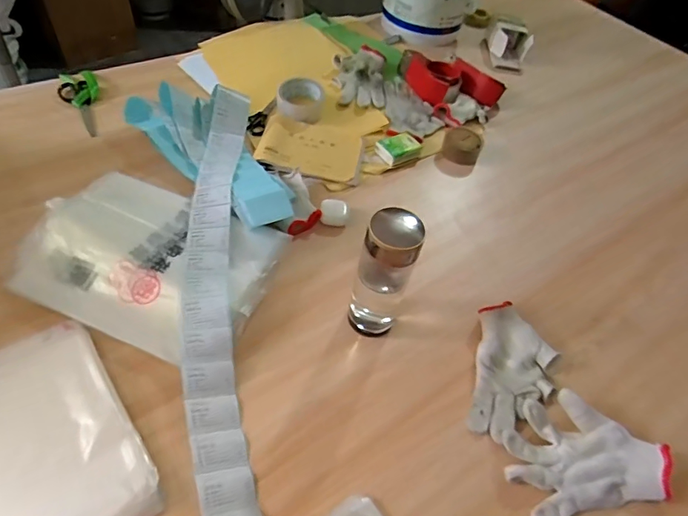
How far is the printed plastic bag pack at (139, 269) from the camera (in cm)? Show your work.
Opposite edges: (46, 202), (261, 299)
Real size ≈ 32.7 cm
Apparent size = √((261 - 46)² + (299 - 202)²) = 236 px
Focal length ≈ 460 px
Depth = focal length · real size / apparent size = 460 · 32.7 / 236 = 63.7 cm
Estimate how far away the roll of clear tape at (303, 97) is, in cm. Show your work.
Opposite edges: (276, 99), (325, 99)
Real size ≈ 9.5 cm
Apparent size = 325 - 276 = 49 px
Depth = focal length · real size / apparent size = 460 · 9.5 / 49 = 89.2 cm
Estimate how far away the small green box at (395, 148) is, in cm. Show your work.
Opposite edges: (378, 156), (417, 140)
Real size ≈ 7.8 cm
Apparent size = √((417 - 378)² + (156 - 140)²) = 42 px
Depth = focal length · real size / apparent size = 460 · 7.8 / 42 = 85.4 cm
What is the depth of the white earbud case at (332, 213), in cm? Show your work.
Opposite edges: (320, 210), (349, 210)
Real size ≈ 4.7 cm
Apparent size = 349 - 320 = 29 px
Depth = focal length · real size / apparent size = 460 · 4.7 / 29 = 74.6 cm
